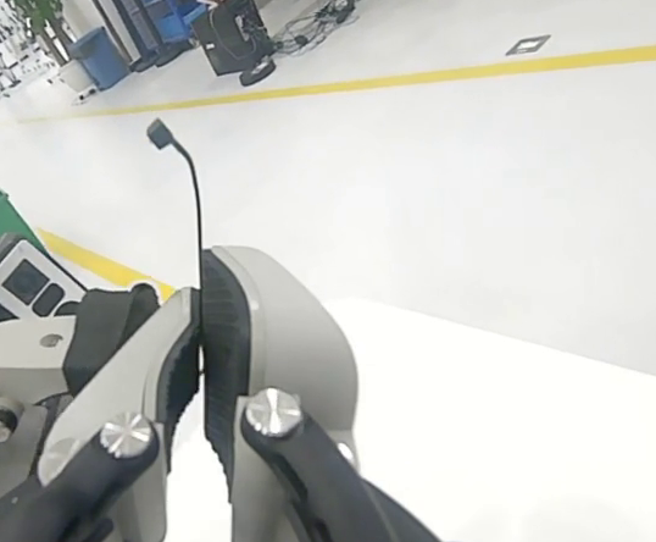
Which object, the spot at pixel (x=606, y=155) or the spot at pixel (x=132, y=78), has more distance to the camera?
spot at pixel (x=132, y=78)

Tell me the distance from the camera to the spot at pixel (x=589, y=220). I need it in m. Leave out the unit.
1.57

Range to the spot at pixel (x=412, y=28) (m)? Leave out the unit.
3.05

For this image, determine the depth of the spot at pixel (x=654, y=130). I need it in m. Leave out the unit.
1.75

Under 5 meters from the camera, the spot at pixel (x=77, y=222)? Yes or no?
yes

